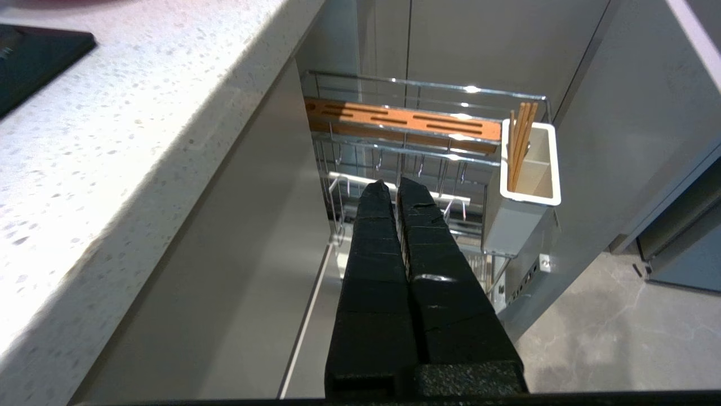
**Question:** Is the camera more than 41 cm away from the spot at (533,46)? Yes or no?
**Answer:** Yes.

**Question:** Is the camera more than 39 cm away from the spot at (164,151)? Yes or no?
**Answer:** No.

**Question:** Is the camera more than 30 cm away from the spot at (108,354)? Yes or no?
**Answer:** No.

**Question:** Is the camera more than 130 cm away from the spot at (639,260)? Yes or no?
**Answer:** No.

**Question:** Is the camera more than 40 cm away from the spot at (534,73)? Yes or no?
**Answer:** Yes.

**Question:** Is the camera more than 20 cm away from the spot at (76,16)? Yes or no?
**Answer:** Yes.

